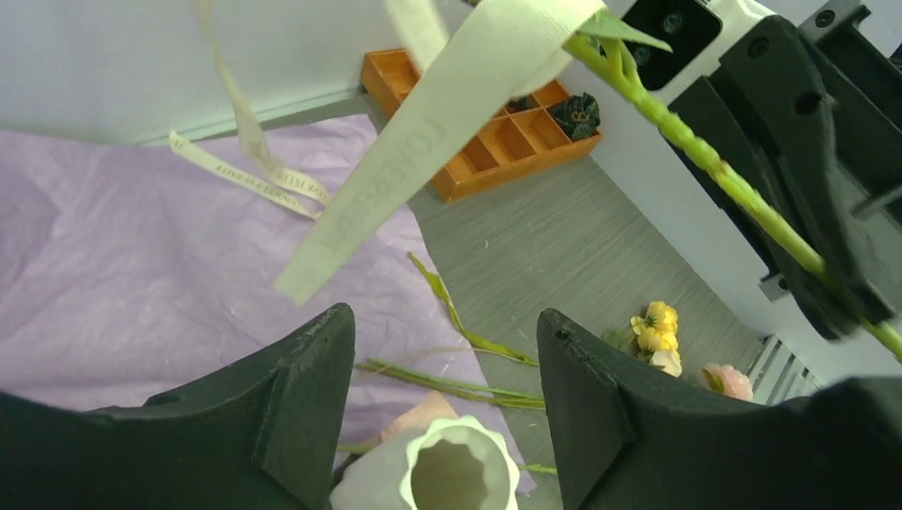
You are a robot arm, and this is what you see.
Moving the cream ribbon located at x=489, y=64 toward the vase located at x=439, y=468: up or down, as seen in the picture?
down
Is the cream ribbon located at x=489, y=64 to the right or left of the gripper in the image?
right
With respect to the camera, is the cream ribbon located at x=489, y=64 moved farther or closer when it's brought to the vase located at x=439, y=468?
farther
